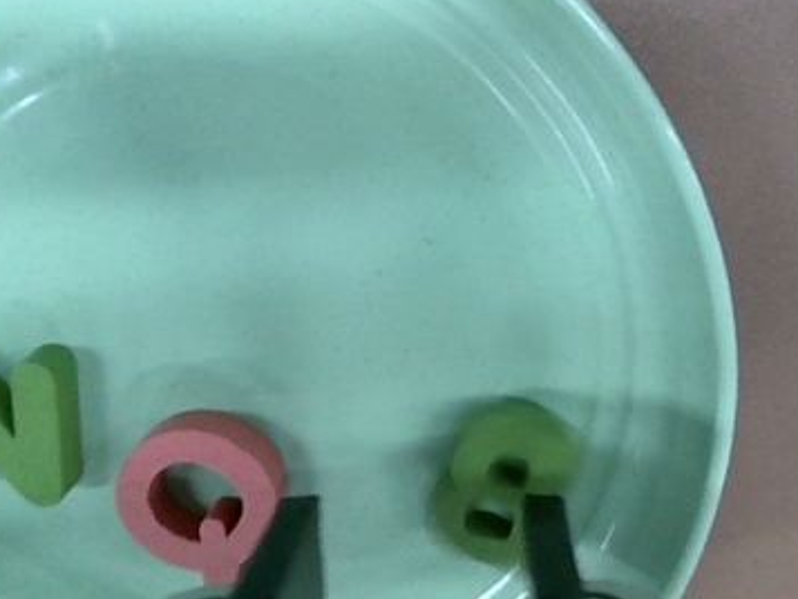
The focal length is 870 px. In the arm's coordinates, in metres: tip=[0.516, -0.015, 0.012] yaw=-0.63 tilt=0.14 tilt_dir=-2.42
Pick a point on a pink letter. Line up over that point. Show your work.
Pink letter: pixel (215, 542)
Going straight down, the gripper lands at: (424, 504)
Offset right in the picture ≈ -0.042 m
Offset up in the picture ≈ -0.006 m
Picture right, in the arm's axes = (cos(yaw), sin(yaw)) = (cos(-0.63), sin(-0.63)) = (0.808, -0.589)
Picture up, in the arm's axes = (-sin(yaw), cos(yaw)) = (0.589, 0.808)
Move = offset right * picture right + offset up * picture up = -0.042 * (0.808, -0.589) + (-0.006) * (0.589, 0.808) = (-0.037, 0.020) m
Goal = tip + move = (0.516, -0.015) + (-0.037, 0.020) = (0.479, 0.005) m
Length of the move = sqrt((-0.037)^2 + 0.020^2) = 0.042 m
Already lined up (within 0.02 m)? 0.042 >= 0.02, so no
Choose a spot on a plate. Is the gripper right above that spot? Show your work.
Plate: pixel (162, 83)
Going straight down, the gripper lands at: (424, 504)
Offset right in the picture ≈ -0.045 m
Offset up in the picture ≈ 0.086 m
Picture right, in the arm's axes = (cos(yaw), sin(yaw)) = (cos(-0.63), sin(-0.63)) = (0.808, -0.589)
Picture up, in the arm's axes = (-sin(yaw), cos(yaw)) = (0.589, 0.808)
Move = offset right * picture right + offset up * picture up = -0.045 * (0.808, -0.589) + 0.086 * (0.589, 0.808) = (0.014, 0.096) m
Goal = tip + move = (0.516, -0.015) + (0.014, 0.096) = (0.530, 0.081) m
Length of the move = sqrt(0.014^2 + 0.096^2) = 0.097 m
Lined up (within 0.02 m)? 0.097 >= 0.02, so no
